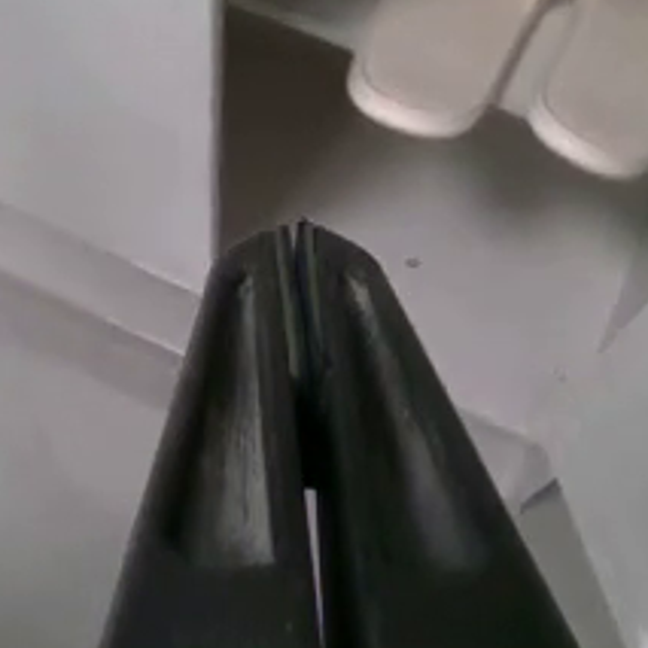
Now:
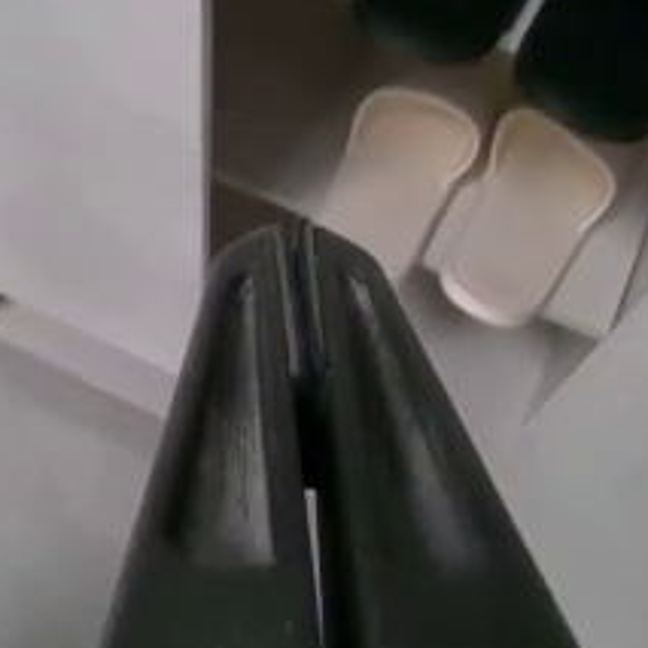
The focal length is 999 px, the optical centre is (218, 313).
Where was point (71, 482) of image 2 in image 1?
[48, 418]
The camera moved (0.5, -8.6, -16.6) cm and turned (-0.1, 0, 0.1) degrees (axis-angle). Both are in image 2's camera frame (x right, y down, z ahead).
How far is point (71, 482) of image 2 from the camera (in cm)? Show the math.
In image 1: (48, 418)
Lens distortion: small
With the camera's turn undone = (48, 418) rotated by (0.1, 0, -0.1) degrees = (48, 417)
Shift in y = 417 - 482 = -65 px
Pixels from centre = 417 - 313 = 104 px
Depth = (focal length * move down - pixels from centre * move ahead) / shift = (999 * (-8.6) - 104 * (-16.6)) / (-65) = (-8591.4 - (-1726.4)) / (-65) = -6865 / (-65) = 105.6 cm
